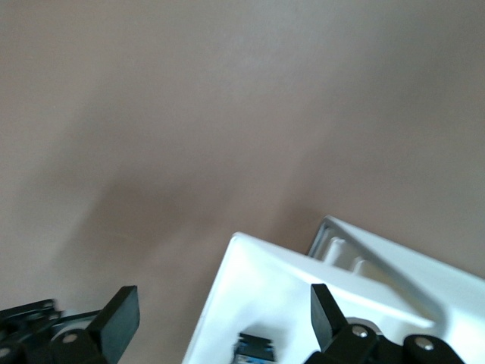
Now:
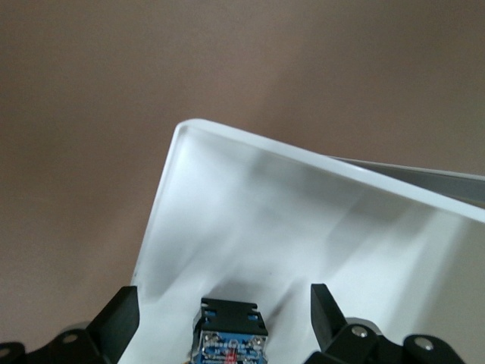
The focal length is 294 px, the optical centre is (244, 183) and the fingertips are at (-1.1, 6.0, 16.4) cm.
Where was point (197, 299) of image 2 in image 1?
[236, 334]
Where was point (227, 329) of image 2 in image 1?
[252, 355]
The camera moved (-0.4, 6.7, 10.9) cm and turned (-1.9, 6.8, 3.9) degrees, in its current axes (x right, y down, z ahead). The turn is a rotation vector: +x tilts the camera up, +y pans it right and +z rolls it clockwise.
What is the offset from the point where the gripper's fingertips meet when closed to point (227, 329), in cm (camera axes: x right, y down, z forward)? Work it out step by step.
Same point in image 1: (252, 355)
Lens distortion: small, but there's too little parallax to triangulate reliably
Estimated depth ≈ 14.1 cm
Right of the camera = (x - centre x) * depth / focal length = (227 - 244) * 14.1 / 294 = -0.8 cm
Down from the camera = (y - centre y) * depth / focal length = (329 - 183) * 14.1 / 294 = 7.0 cm
From the fingertips = (right, down, depth) - fingertips = (-0.8, 7.0, 14.1) - (-1.1, 6.0, 16.4) = (0.3, 1.0, -2.3) cm
Between the fingers? yes
